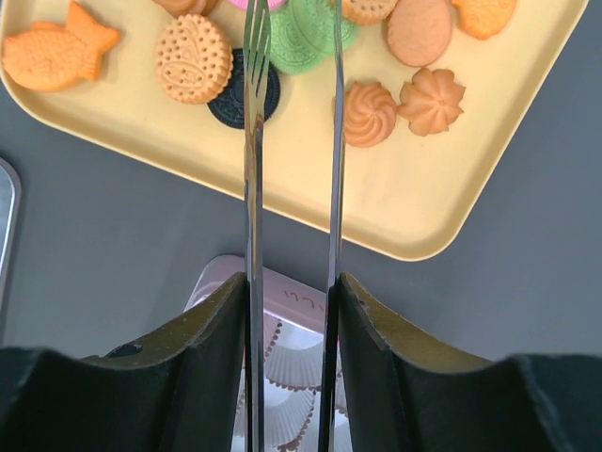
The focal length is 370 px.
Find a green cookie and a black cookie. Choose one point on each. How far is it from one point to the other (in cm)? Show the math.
Green cookie: at (293, 56), depth ≈ 22.1 cm
Black cookie: at (227, 107), depth ≈ 22.2 cm
Gap across the image ≈ 5.1 cm
Depth gap = 22.2 − 22.1 = 0.1 cm
Total distance = √(gap across the image² + depth gap²) = √(5.1² + 0.1²) = 5.1 cm
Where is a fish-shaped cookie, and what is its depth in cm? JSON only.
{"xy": [49, 56], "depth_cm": 20.1}
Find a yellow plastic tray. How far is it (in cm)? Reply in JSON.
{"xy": [412, 187], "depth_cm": 26.3}
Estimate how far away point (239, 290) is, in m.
0.121
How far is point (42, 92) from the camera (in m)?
0.219
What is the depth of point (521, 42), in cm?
23.7
